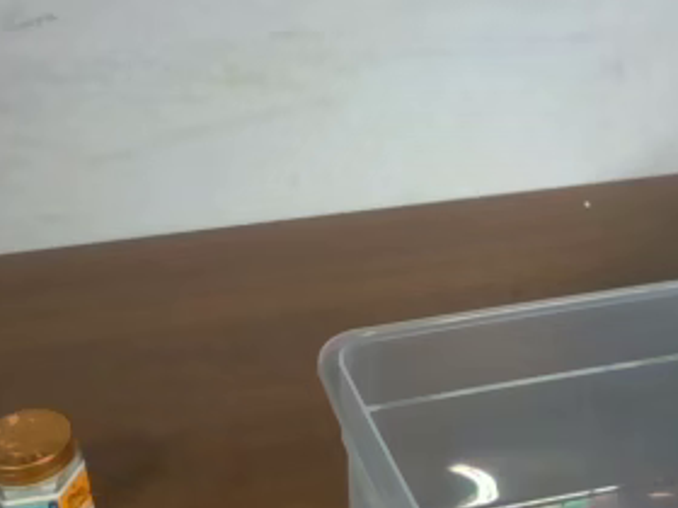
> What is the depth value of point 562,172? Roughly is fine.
70 centimeters
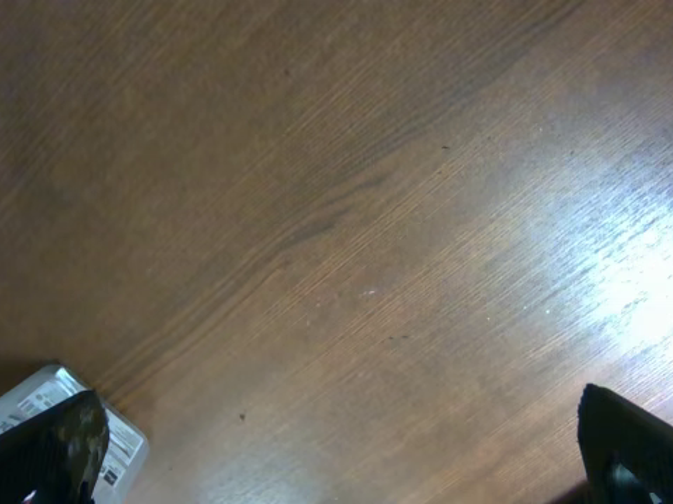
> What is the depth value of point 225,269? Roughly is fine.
35 centimeters
